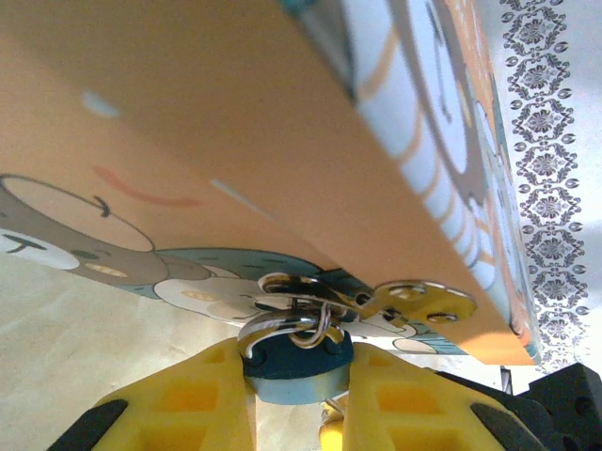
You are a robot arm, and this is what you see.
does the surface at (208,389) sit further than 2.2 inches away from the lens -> Yep.
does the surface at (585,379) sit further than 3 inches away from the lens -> Yep.
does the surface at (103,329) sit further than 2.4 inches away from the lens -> Yep.
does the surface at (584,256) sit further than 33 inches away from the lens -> Nope.
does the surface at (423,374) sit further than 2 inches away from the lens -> Yep.
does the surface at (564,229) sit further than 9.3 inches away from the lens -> Yep.
